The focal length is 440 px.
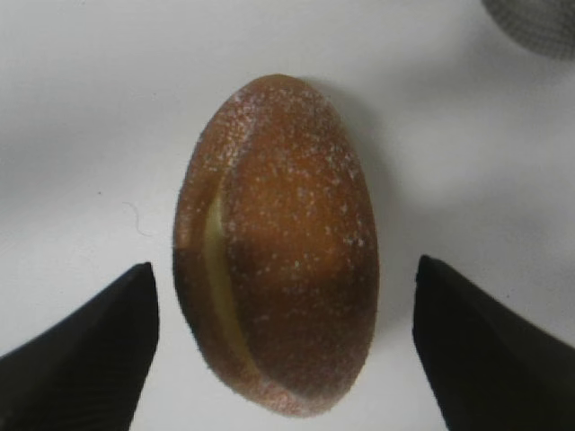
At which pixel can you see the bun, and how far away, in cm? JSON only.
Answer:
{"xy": [279, 243], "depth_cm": 11.5}

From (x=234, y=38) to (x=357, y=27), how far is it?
0.05m

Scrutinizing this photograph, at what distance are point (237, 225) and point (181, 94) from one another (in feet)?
0.31

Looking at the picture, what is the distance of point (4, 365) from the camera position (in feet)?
0.24

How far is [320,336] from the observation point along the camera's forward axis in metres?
0.12

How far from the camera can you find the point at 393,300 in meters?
0.19

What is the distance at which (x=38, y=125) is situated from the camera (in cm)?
19.3

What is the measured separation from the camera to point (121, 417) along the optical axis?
0.10 m

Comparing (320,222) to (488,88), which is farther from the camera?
(488,88)

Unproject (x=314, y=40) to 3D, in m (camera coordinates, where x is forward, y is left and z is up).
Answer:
(0.183, -0.010, 0.066)

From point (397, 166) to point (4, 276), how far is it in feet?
0.59

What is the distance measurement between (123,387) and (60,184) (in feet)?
0.41

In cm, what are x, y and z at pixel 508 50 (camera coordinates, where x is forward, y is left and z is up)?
(17.8, -8.8, 5.9)

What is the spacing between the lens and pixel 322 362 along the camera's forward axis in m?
0.12

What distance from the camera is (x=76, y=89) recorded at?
0.19 meters

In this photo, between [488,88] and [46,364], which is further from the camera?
[488,88]

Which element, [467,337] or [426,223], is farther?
[426,223]

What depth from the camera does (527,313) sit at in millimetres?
184
